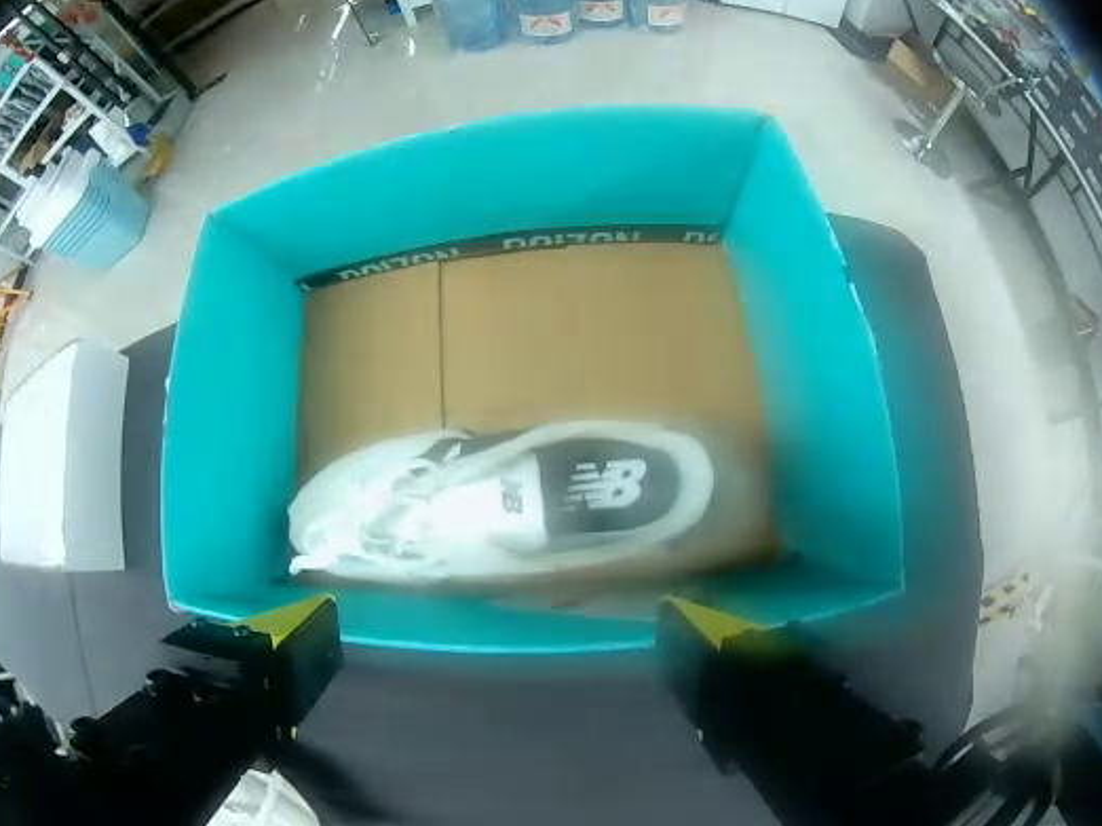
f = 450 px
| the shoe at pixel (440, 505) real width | 7.8 centimeters |
